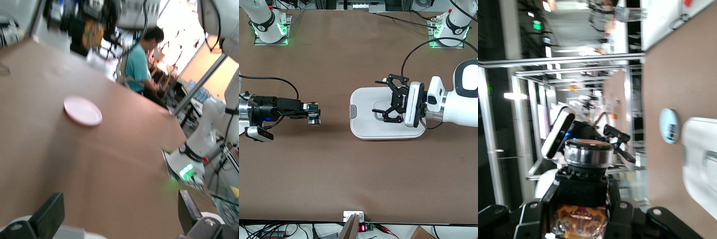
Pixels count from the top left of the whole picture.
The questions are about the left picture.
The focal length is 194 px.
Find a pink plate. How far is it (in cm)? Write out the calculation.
Location: (83, 110)
Edge pixels: (64, 102), (102, 121)
Apparent size = √((102 − 64)² + (121 − 102)²) = 42 px
Real size ≈ 19.2 cm
Depth = focal length × real size / apparent size = 194 × 19.2 / 42 = 88.7 cm
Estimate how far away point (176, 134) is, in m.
1.347
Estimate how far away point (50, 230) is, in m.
0.127
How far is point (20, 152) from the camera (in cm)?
58.0
